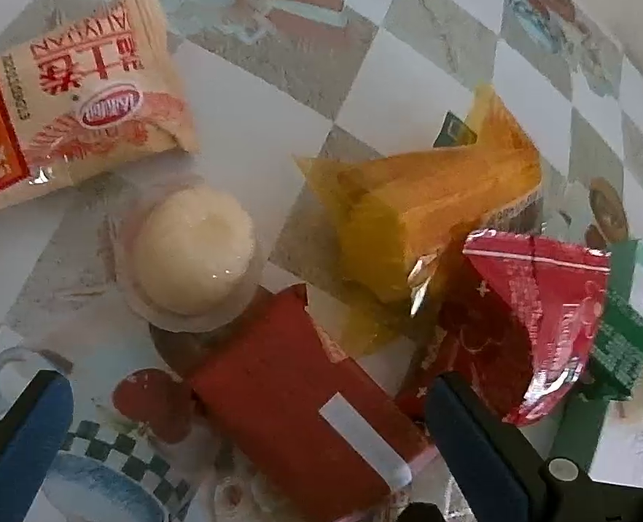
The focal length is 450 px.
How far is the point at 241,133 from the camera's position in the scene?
0.153 m

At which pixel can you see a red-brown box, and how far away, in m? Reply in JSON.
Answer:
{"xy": [291, 406], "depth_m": 0.116}

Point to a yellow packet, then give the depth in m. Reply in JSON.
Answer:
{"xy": [431, 203], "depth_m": 0.126}

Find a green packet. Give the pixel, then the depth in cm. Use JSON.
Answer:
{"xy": [622, 347], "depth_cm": 15.2}

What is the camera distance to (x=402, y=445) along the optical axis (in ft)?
0.390

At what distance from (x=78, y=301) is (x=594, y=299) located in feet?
0.565

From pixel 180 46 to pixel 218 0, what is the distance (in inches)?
1.20

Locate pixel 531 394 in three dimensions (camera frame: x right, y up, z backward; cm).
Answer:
(7.0, -4.3, -13.1)

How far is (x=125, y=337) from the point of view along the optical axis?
127mm

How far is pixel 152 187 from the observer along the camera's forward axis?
0.138 meters

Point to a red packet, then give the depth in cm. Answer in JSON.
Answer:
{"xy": [525, 319], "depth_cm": 12.5}

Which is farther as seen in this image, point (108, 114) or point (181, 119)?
point (181, 119)

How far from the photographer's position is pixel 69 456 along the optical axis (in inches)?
4.46

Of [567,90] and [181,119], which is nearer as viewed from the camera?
[181,119]

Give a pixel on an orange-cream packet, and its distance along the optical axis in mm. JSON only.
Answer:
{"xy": [28, 114], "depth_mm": 95}

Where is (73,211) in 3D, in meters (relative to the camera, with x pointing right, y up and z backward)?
(-0.078, 0.016, -0.126)

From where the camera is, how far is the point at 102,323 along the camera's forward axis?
4.91 inches

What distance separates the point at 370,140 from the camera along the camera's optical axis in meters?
0.174

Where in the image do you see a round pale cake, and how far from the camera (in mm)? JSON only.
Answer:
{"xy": [190, 246], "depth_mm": 106}

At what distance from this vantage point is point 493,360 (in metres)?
0.140

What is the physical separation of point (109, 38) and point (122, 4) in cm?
1.3

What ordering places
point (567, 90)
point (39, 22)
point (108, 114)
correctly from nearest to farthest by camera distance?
1. point (108, 114)
2. point (39, 22)
3. point (567, 90)

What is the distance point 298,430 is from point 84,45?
11.9 cm
